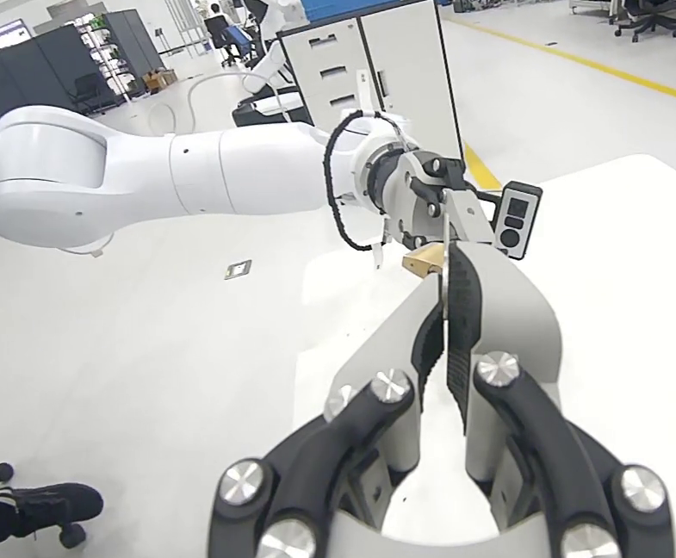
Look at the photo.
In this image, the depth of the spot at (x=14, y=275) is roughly 128 in.
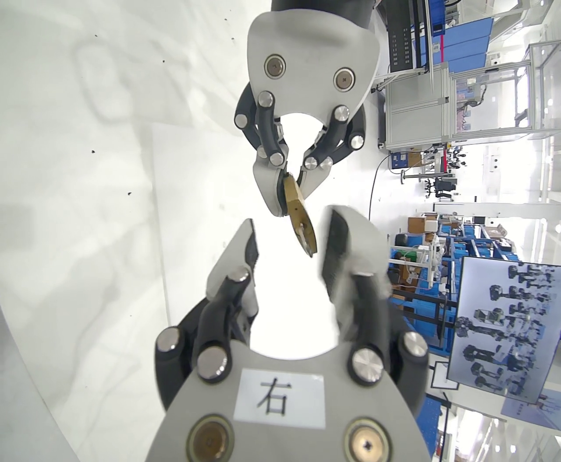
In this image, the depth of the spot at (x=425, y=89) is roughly 96 in.
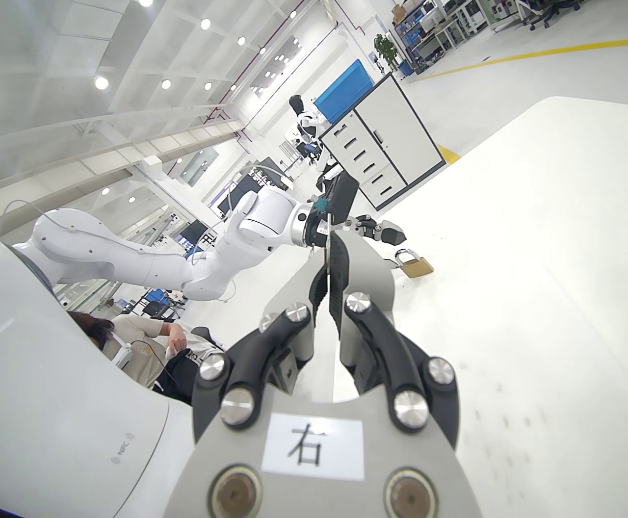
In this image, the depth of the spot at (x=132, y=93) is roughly 159 in.
